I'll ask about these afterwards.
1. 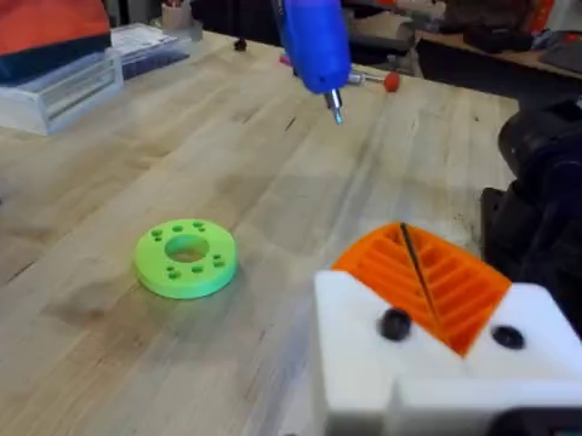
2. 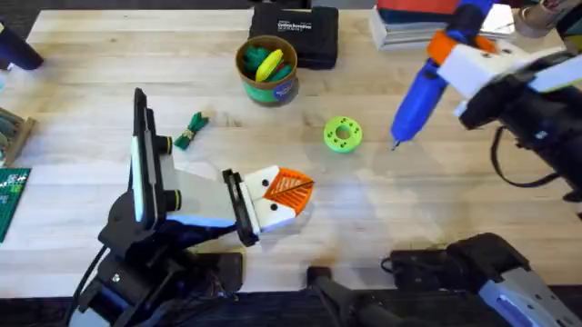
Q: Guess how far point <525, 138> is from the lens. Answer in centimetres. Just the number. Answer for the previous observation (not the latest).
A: 37.4
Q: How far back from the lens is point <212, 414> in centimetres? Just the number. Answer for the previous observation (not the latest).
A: 29.1
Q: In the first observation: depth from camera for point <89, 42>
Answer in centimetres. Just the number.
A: 62.6
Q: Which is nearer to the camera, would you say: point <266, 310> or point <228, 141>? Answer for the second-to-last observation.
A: point <266, 310>
